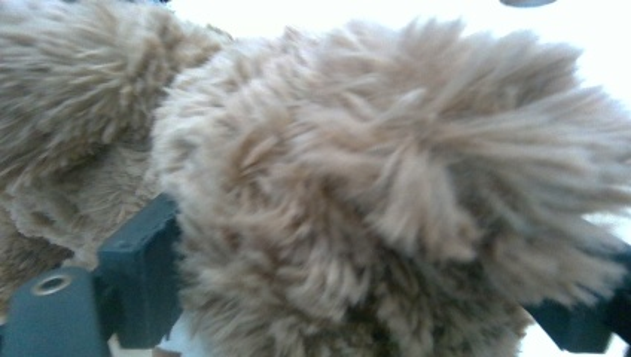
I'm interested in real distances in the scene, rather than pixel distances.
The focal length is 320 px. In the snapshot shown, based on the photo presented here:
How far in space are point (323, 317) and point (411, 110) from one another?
4.6 cm

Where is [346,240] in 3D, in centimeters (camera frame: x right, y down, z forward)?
(0.6, 1.3, 6.6)

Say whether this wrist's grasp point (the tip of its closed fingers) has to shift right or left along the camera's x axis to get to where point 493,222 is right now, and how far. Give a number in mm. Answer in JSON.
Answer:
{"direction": "right", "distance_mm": 26}

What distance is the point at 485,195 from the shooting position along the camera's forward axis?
0.206 feet

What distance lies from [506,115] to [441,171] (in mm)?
18

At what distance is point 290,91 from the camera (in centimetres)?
7.2

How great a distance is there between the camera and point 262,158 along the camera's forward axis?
70mm

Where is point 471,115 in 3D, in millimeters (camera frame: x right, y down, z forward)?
(31, -13, 64)

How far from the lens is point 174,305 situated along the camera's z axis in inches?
2.95

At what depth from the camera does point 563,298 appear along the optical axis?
6.3 cm

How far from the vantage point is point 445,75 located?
6.5 cm

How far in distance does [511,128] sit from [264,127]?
0.05 m

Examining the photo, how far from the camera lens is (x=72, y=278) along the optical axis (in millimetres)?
63

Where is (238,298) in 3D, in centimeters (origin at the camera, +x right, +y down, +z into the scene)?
(-1.7, 2.6, 7.0)

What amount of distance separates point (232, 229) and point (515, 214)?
0.187ft

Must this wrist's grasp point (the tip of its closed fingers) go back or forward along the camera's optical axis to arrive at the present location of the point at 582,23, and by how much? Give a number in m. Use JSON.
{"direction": "forward", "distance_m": 0.142}

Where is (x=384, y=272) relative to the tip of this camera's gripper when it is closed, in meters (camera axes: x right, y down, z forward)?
(0.006, 0.013, -0.046)

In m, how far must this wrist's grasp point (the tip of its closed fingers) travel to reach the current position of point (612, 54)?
0.24

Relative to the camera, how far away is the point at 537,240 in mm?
62

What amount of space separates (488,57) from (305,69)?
38 millimetres

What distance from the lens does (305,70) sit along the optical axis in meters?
0.07
